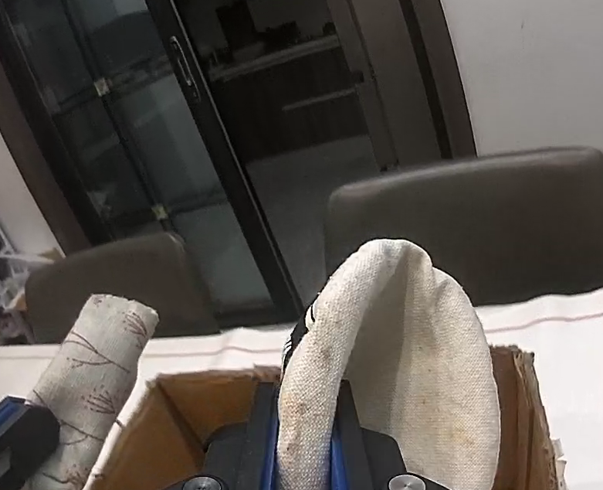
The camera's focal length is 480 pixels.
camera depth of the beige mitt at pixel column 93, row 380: 0.5 feet.
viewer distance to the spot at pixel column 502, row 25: 3.4 feet.
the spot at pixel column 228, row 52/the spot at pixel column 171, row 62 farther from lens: The spot at pixel column 228, row 52.
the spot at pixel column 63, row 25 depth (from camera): 4.6 feet.
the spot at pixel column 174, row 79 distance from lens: 4.7 feet.
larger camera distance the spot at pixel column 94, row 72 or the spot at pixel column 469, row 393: The spot at pixel column 94, row 72.
